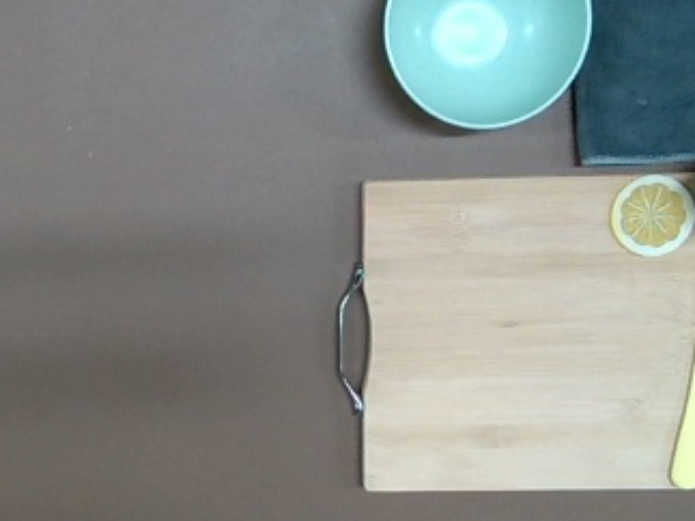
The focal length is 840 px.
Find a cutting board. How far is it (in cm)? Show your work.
Position in the image: (530, 343)
Edges: (592, 175), (592, 487)
Size in pixels = 487 − 175 = 312 px
Physical size ≈ 23.7 cm
Distance from the camera = focal length × physical size / size in pixels = 840 × 23.7 / 312 = 63.8 cm
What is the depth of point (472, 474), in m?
0.63
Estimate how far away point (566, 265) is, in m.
0.60
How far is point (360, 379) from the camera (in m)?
0.63
